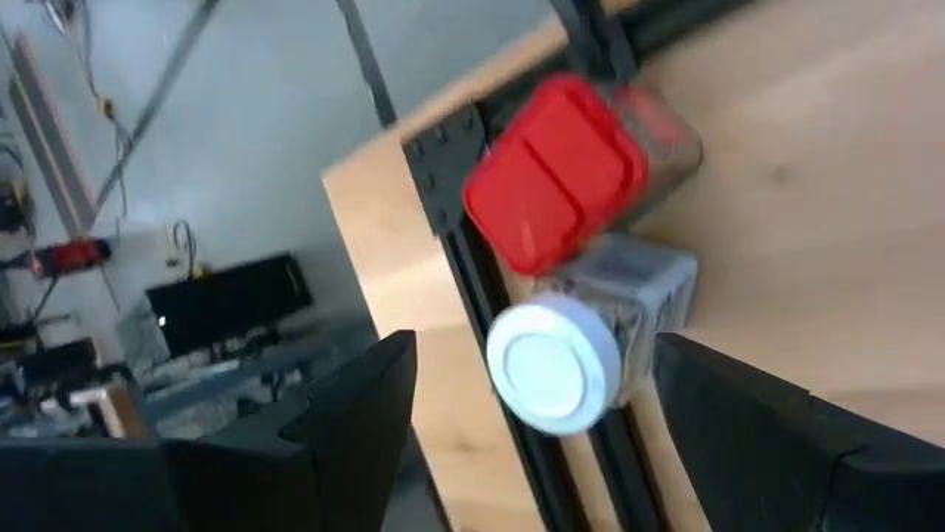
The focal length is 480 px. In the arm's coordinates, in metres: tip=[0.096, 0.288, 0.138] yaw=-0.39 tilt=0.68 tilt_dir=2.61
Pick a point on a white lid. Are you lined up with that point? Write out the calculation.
White lid: pixel (554, 362)
Spot straight below the gripper: (629, 288)
Error right in the image ≈ -0.012 m
Error up in the image ≈ -0.019 m
Image right, in the arm's axes = (cos(yaw), sin(yaw)) = (cos(-0.39), sin(-0.39)) = (0.925, -0.380)
Image up, in the arm's axes = (-sin(yaw), cos(yaw)) = (0.380, 0.925)
Move = error right × image right + error up × image up = -0.012 × (0.925, -0.380) + (-0.019) × (0.380, 0.925) = (-0.018, -0.013) m
New position = tip + move = (0.096, 0.288) + (-0.018, -0.013) = (0.078, 0.275) m
Distance to move = √((-0.018)² + (-0.013)²) = 0.022 m
Lined up (within 0.02 m)? 0.022 ≥ 0.02, so no
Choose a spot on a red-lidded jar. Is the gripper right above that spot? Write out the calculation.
Red-lidded jar: pixel (554, 164)
Spot straight below the gripper: (629, 288)
Error right in the image ≈ -0.027 m
Error up in the image ≈ 0.040 m
Image right, in the arm's axes = (cos(yaw), sin(yaw)) = (cos(-0.39), sin(-0.39)) = (0.925, -0.380)
Image up, in the arm's axes = (-sin(yaw), cos(yaw)) = (0.380, 0.925)
Move = error right × image right + error up × image up = -0.027 × (0.925, -0.380) + 0.040 × (0.380, 0.925) = (-0.010, 0.047) m
New position = tip + move = (0.096, 0.288) + (-0.010, 0.047) = (0.086, 0.335) m
Distance to move = √((-0.010)² + 0.047²) = 0.048 m
Lined up (within 0.02 m)? 0.048 ≥ 0.02, so no
